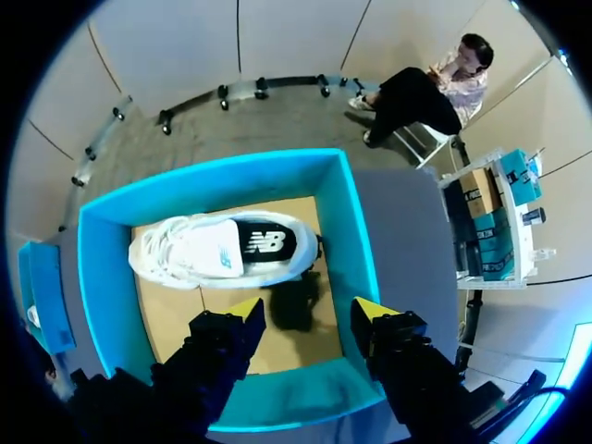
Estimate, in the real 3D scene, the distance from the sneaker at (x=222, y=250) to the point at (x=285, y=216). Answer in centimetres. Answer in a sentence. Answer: distance from the sneaker at (x=222, y=250) to the point at (x=285, y=216) is roughly 7.8 centimeters
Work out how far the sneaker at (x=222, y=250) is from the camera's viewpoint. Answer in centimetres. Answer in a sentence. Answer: Along the camera's viewing axis, the sneaker at (x=222, y=250) is 19.1 centimeters out.
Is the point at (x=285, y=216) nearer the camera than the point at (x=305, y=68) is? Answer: yes
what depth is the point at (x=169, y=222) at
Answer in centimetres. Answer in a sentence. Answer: Looking through the camera, the point at (x=169, y=222) is about 18.6 centimeters away.
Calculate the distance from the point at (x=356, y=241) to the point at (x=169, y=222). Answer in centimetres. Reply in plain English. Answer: Straight-line distance, the point at (x=356, y=241) to the point at (x=169, y=222): 21.2 centimeters.
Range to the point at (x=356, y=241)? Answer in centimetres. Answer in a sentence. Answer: From the lens, the point at (x=356, y=241) is about 19.3 centimeters away.
